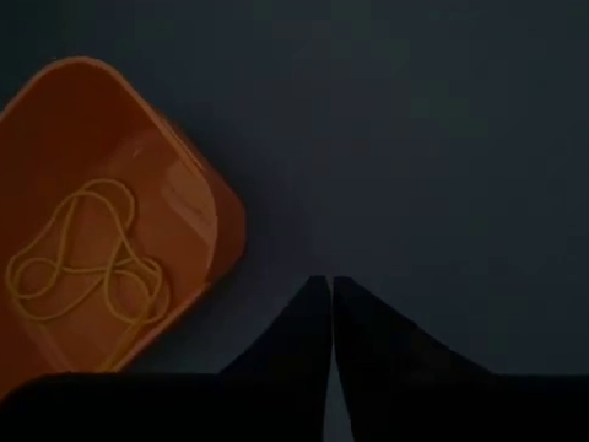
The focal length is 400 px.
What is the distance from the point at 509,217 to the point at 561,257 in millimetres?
25

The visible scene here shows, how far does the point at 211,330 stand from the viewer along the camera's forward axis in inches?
7.73

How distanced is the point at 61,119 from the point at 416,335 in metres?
0.17

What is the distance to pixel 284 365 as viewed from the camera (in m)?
0.06

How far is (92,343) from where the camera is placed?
0.672 feet

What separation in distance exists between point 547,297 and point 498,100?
8.6cm

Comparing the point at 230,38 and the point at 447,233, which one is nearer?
the point at 447,233

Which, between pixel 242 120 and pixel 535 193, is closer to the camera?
pixel 535 193

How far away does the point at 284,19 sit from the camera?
0.644ft

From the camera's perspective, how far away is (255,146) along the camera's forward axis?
19.6 centimetres

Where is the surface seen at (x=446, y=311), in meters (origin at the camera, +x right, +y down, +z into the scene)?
(0.065, 0.039, 0.170)

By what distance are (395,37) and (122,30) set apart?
0.486ft

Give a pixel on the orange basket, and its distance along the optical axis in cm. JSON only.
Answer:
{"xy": [60, 270], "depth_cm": 20.8}

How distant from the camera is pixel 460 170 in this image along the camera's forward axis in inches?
6.79

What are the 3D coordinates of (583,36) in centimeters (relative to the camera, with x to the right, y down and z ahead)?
(12.0, -7.7, 16.4)

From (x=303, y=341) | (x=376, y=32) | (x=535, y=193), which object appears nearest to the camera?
(x=303, y=341)

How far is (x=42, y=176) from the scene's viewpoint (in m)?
0.18

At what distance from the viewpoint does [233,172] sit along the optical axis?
199 mm
